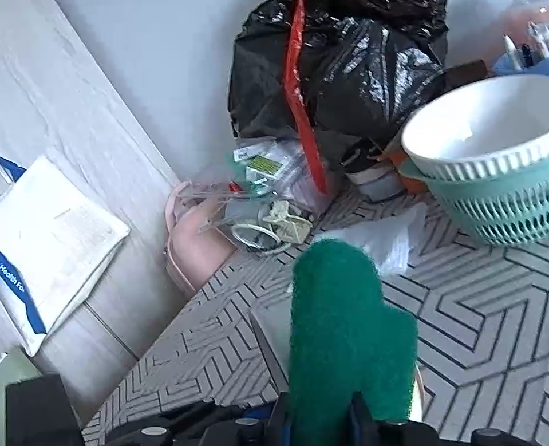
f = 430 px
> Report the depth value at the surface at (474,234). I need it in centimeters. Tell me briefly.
Looking through the camera, the surface at (474,234) is about 28.9 cm away.
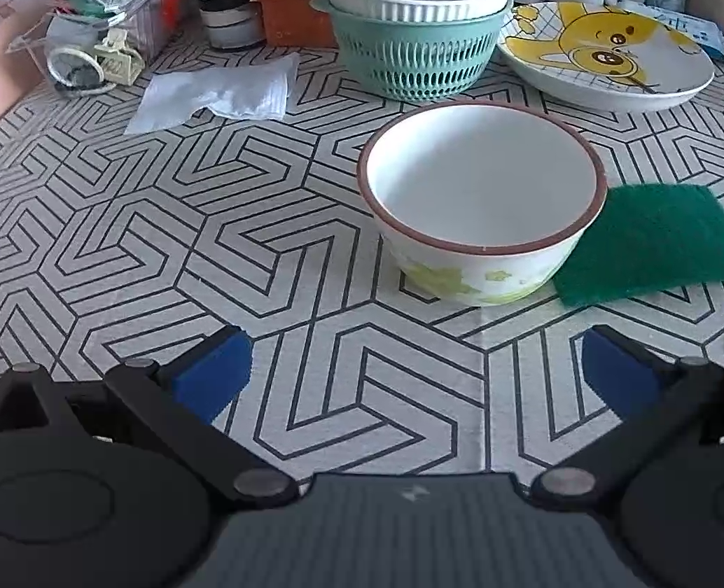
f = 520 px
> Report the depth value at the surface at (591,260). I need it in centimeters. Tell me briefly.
Looking through the camera, the surface at (591,260) is about 25.7 cm away.
